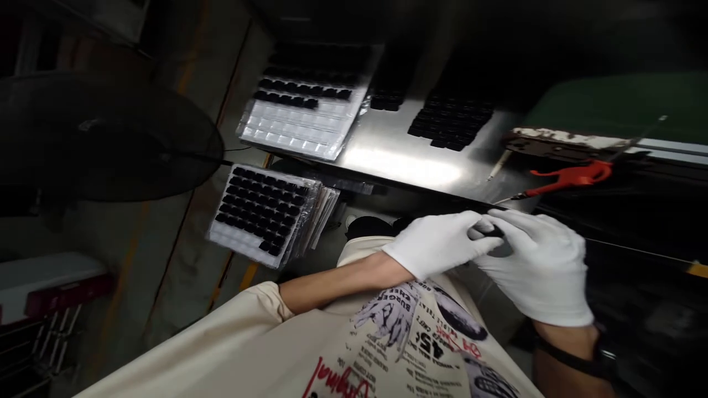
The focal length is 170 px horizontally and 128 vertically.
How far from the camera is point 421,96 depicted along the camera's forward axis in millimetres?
599

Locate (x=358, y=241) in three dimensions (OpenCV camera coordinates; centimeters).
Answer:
(2.1, 15.9, 50.2)

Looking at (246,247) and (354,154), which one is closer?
(354,154)

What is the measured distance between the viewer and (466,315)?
22.9cm

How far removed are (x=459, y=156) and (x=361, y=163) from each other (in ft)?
1.10

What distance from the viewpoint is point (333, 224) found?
134.1 centimetres

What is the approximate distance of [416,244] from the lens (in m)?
0.21

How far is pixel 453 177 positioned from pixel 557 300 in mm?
491

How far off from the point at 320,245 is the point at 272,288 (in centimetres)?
107.6

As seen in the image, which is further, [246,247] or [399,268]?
[246,247]

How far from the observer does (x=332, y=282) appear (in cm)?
23.6

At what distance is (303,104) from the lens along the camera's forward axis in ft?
2.18

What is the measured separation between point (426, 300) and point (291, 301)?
18.5 cm

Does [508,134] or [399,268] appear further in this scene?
[508,134]

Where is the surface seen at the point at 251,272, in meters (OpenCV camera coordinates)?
(-1.049, 1.004, 1.814)

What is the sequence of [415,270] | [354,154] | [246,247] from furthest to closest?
[246,247] > [354,154] > [415,270]

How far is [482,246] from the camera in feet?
0.71

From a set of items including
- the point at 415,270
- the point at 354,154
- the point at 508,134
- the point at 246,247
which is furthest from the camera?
the point at 246,247

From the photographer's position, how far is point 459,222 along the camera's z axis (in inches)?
8.12

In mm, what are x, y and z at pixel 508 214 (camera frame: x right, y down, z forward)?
(212, 24, 232)

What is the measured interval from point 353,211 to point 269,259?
0.81 meters

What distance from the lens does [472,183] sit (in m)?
0.57

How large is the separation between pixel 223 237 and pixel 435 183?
104.9 cm
